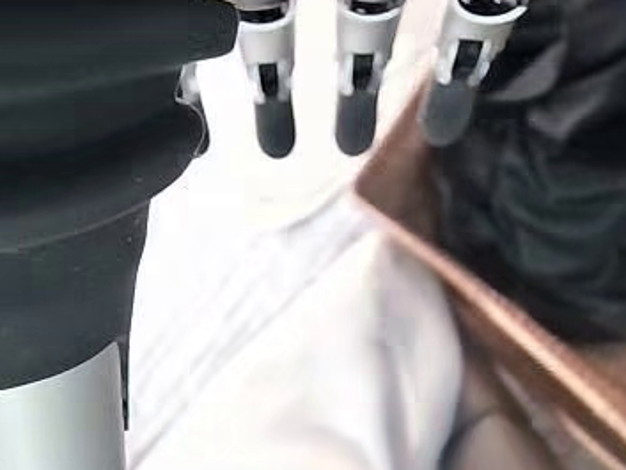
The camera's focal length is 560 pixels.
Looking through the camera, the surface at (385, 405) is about 408 millimeters away.
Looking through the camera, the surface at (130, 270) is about 77 millimeters away.
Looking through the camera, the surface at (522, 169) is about 447 millimeters away.
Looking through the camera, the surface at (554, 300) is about 480 millimeters away.
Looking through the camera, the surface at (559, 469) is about 412 millimeters away.
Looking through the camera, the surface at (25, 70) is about 52 millimeters away.
